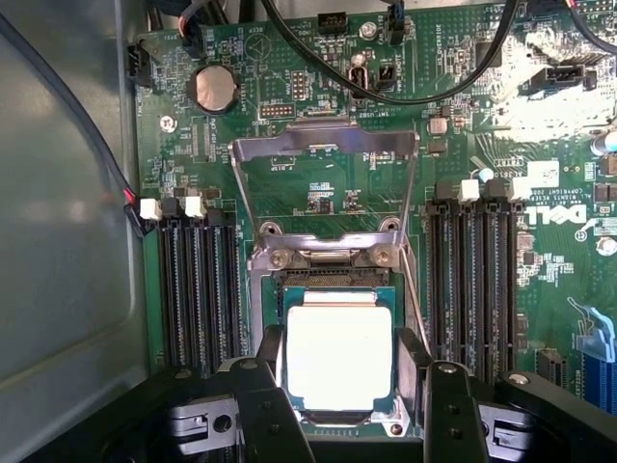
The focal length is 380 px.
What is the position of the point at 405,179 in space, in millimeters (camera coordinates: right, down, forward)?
(44, -26, 173)

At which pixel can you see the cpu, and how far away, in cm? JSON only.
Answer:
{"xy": [339, 352], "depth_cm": 13.9}

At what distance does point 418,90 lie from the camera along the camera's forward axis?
17.0 cm

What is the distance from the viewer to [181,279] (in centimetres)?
18.1

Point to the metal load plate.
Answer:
[328,143]

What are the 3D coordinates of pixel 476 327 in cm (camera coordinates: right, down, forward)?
(7.6, 4.1, 17.1)

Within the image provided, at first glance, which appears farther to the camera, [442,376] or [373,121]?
[373,121]

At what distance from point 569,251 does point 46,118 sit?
217mm

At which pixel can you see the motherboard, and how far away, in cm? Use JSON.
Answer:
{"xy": [193, 164], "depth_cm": 18.2}

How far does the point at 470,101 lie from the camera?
16.8 centimetres

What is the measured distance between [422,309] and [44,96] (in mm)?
170

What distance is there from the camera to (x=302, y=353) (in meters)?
0.14

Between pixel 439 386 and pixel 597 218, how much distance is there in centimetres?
12.8

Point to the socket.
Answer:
[333, 280]

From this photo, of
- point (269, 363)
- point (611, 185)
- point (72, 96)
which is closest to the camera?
point (269, 363)

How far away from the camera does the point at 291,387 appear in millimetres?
140

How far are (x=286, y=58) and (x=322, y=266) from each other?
0.10 metres

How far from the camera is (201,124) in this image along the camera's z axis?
18.0 centimetres

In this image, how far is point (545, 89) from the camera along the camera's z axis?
166mm

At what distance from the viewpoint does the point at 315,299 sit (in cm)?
15.0

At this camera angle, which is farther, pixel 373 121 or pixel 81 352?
pixel 373 121
